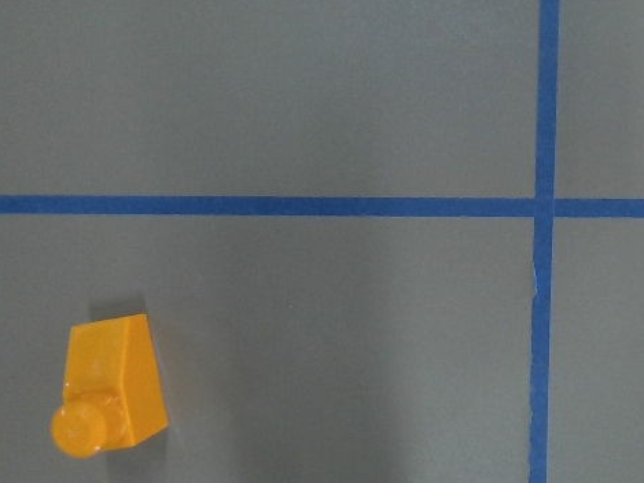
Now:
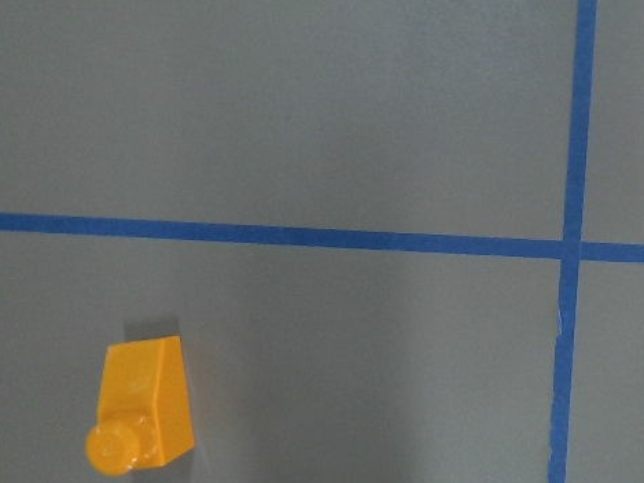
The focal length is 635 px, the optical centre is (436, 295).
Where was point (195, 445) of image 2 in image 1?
[168, 424]
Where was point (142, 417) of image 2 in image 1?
[109, 398]
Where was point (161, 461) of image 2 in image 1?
[131, 442]
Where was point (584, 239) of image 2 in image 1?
[557, 195]
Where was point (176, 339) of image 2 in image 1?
[142, 317]
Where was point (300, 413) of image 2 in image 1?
[274, 387]
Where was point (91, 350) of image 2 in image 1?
[57, 332]
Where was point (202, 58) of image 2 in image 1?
[153, 23]
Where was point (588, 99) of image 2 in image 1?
[556, 49]
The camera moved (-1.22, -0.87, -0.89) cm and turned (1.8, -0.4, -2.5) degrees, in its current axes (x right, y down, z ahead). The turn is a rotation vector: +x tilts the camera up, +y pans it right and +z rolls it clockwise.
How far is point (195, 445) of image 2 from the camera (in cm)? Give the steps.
In image 1: (168, 424)
Lens distortion: small
Without the rotation = (168, 424) rotated by (-1.8, 0.4, 2.5) degrees = (166, 433)
Disparity in x = 166 − 195 = -29 px
Pixels from centre = 166 − 436 = -270 px
Depth = (focal length × move right − pixels from centre × move ahead) / disparity = (635 × (-1.22) − (-270) × (-0.89)) / (-29) = (-774.7 − 240.3) / (-29) = -1015 / (-29) = 35.0 cm
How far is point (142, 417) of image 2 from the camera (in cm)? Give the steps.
In image 1: (109, 398)
Lens distortion: small
Without the rotation = (109, 398) rotated by (-1.8, 0.4, 2.5) degrees = (108, 404)
Disparity in x = 108 − 142 = -34 px
Pixels from centre = 108 − 436 = -328 px
Depth = (focal length × move right − pixels from centre × move ahead) / disparity = (635 × (-1.22) − (-328) × (-0.89)) / (-34) = (-774.7 − 291.92) / (-34) = -1066.62 / (-34) = 31.4 cm
